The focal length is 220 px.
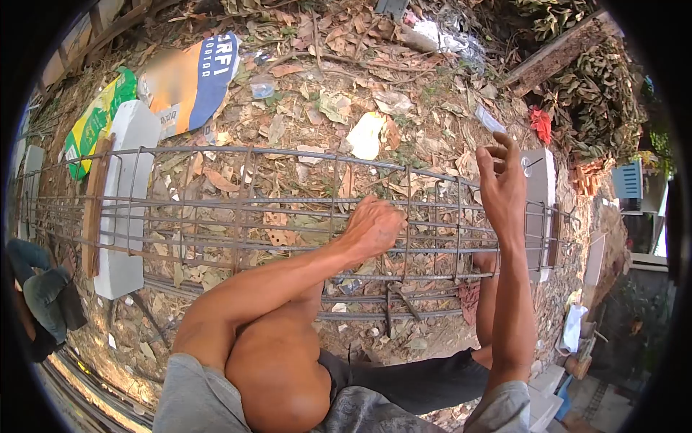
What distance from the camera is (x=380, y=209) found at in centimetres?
38.8

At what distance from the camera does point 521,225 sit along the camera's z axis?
0.232m

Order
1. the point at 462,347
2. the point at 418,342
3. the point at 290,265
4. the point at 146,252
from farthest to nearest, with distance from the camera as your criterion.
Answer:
the point at 462,347, the point at 418,342, the point at 146,252, the point at 290,265

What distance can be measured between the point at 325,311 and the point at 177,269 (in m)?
0.500

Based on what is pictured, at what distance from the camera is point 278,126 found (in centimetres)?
60.2

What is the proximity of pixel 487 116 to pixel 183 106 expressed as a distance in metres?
1.181

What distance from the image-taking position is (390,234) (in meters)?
0.383

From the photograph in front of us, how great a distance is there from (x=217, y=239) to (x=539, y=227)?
1.171 meters

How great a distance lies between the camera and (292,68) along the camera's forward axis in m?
0.579

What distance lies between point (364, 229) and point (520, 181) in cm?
26.3

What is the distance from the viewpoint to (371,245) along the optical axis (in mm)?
368

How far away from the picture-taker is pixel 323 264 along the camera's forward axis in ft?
1.115

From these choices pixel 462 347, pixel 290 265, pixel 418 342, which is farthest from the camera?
pixel 462 347

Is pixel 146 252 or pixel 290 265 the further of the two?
pixel 146 252

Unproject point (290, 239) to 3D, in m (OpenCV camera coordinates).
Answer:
(-0.153, 0.028, 0.619)

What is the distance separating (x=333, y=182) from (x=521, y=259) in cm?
52.6

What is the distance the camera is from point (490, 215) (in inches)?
10.20

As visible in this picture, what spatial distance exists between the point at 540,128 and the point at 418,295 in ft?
3.609

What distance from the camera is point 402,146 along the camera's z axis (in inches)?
27.55

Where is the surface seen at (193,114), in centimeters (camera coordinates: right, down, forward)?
(-48.2, -36.7, 51.6)

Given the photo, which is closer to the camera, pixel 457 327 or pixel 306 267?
pixel 306 267

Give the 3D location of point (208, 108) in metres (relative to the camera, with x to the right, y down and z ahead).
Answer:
(-0.419, -0.373, 0.515)

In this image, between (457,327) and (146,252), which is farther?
(457,327)
